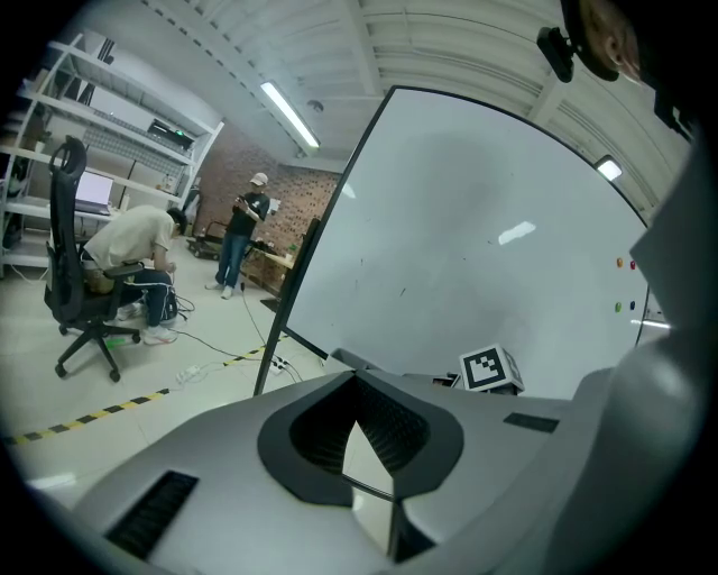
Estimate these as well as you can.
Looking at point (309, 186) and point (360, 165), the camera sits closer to point (360, 165).
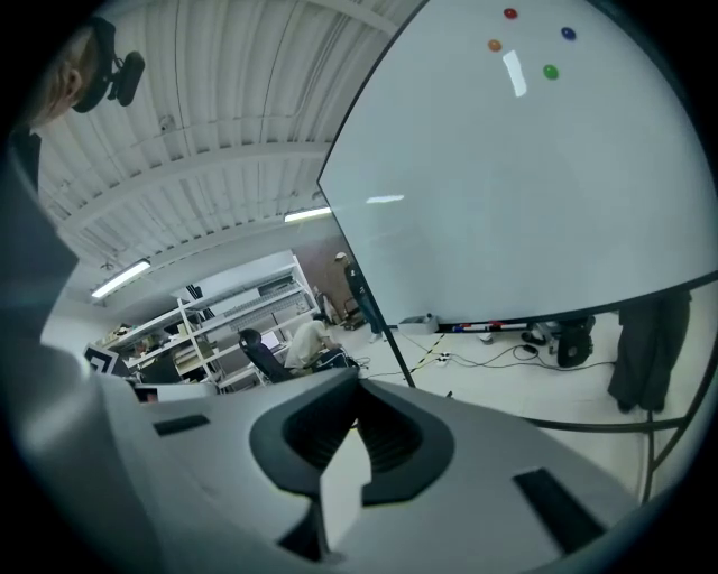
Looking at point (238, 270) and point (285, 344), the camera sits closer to point (285, 344).
